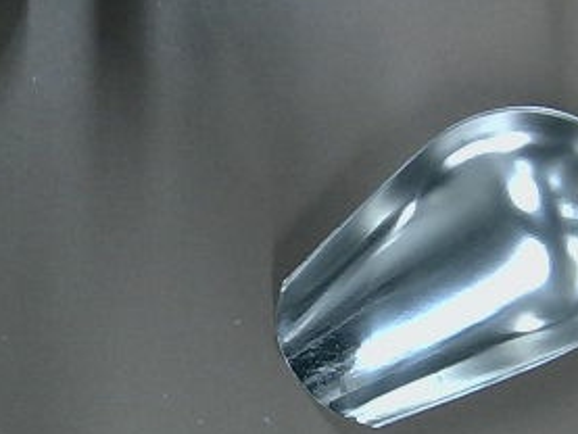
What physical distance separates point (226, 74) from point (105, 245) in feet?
0.29

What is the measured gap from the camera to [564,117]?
38.8 centimetres

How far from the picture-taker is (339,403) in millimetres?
386

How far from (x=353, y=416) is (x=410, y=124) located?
0.13 metres

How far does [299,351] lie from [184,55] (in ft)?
0.44

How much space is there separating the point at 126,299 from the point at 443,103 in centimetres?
15.8

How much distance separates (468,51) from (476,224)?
0.277 feet

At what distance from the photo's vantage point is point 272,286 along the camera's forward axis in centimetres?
40.5

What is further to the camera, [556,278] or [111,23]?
[111,23]

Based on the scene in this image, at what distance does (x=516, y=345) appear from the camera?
385mm

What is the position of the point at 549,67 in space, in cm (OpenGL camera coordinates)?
(10.9, 6.2, -43.6)

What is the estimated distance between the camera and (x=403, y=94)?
0.43m

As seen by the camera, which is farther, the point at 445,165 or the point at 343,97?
the point at 343,97

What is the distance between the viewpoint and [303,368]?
0.39m

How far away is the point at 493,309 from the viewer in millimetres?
388

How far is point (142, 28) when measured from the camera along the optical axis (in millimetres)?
418

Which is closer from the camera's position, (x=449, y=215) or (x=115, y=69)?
(x=449, y=215)

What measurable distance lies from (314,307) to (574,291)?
0.10 m

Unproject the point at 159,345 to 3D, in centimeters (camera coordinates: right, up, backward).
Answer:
(-5.3, -5.3, -39.5)

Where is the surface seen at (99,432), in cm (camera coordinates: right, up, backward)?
(-7.8, -8.9, -38.6)

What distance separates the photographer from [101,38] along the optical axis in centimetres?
41.6
